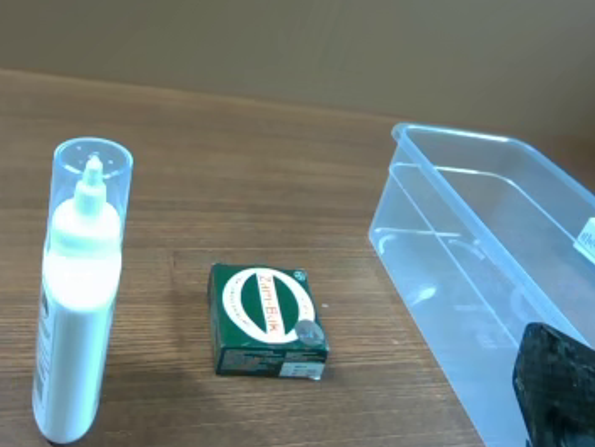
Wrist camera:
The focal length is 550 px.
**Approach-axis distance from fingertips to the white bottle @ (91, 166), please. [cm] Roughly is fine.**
11 centimeters

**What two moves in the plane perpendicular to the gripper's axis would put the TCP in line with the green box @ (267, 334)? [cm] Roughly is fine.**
right: 1 centimeter, down: 15 centimeters

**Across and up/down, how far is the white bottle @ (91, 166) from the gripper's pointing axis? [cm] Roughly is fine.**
left: 6 centimeters, down: 2 centimeters

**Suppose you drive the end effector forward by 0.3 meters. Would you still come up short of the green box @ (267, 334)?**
no

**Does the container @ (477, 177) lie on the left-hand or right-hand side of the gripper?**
right

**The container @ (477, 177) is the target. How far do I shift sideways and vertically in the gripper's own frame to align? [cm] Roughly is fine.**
right: 18 centimeters, down: 14 centimeters

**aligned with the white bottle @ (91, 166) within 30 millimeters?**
no

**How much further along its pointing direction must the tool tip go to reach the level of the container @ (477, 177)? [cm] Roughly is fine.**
33 centimeters

